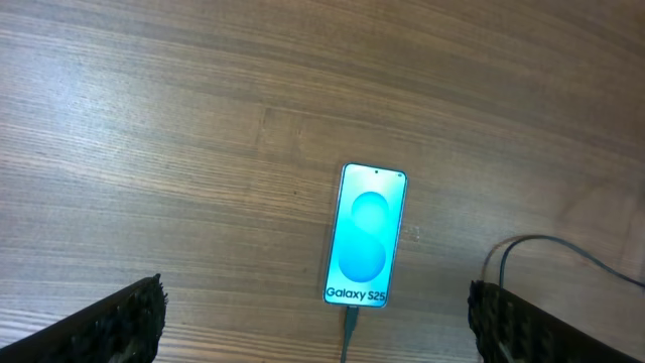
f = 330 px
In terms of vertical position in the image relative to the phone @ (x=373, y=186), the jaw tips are further down.
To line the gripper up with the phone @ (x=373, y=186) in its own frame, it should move 5.2 centimetres to the right and 8.0 centimetres down.
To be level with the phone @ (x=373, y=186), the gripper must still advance 23.2 centimetres.
